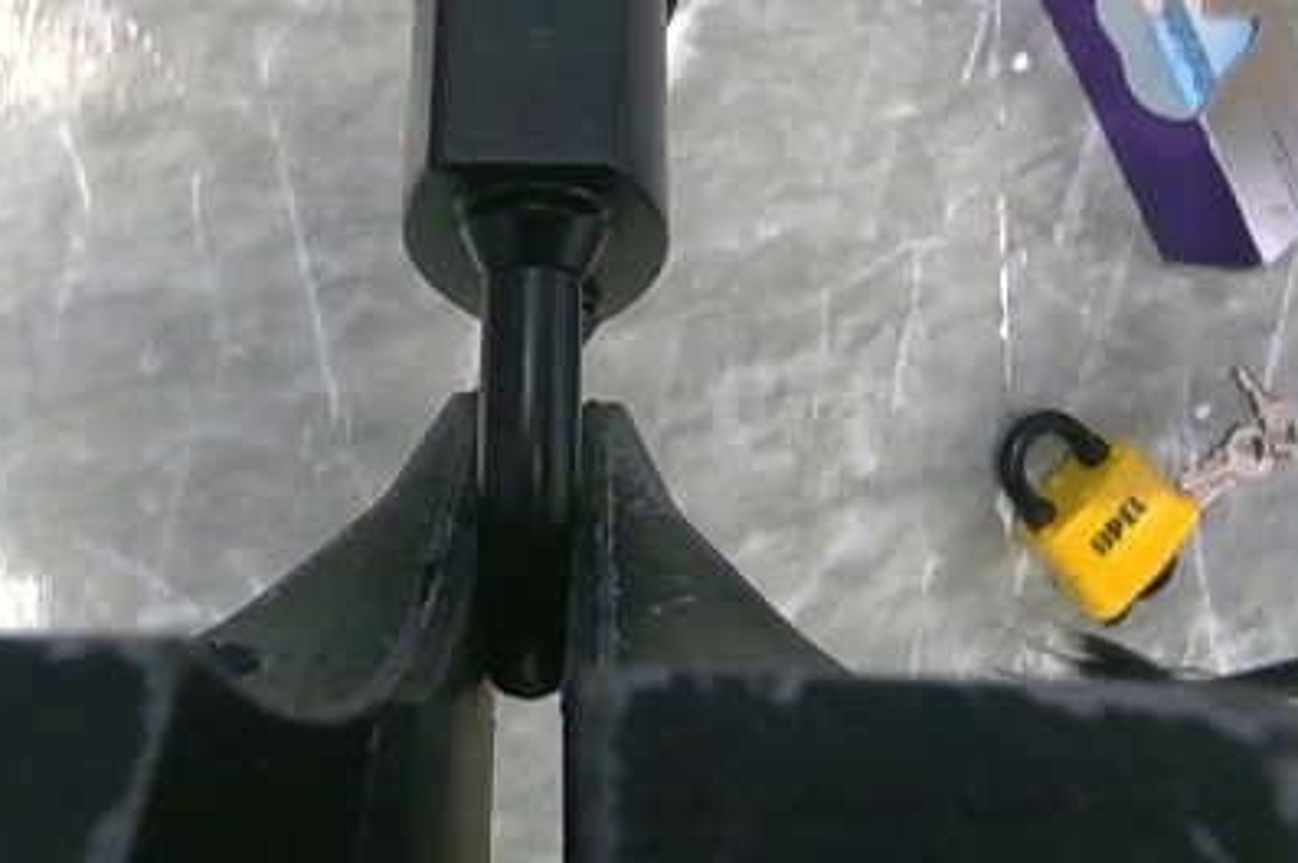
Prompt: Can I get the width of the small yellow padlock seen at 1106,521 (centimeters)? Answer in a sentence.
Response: In reality, the small yellow padlock seen at 1106,521 is 4.5 cm wide.

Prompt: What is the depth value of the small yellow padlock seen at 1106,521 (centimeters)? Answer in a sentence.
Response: The small yellow padlock seen at 1106,521 appears at a camera distance of 39.3 cm.

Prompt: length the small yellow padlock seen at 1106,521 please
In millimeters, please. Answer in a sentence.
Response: Judging from the image, the small yellow padlock seen at 1106,521 is about 66 mm long.

